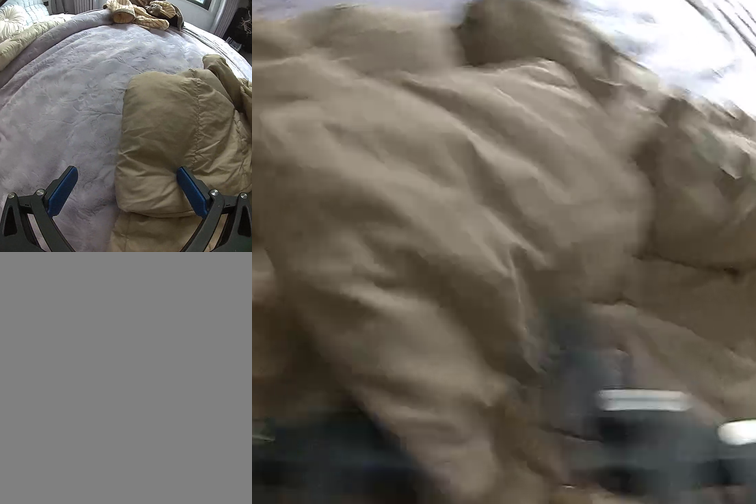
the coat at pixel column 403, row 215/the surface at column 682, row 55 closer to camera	The coat at pixel column 403, row 215.
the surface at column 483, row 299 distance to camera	9 cm.
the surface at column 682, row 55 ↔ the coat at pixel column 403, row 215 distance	43 cm.
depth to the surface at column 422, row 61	18 cm.
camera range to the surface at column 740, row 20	55 cm.
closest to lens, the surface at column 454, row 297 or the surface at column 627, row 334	The surface at column 454, row 297.
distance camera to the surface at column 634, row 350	20 cm.
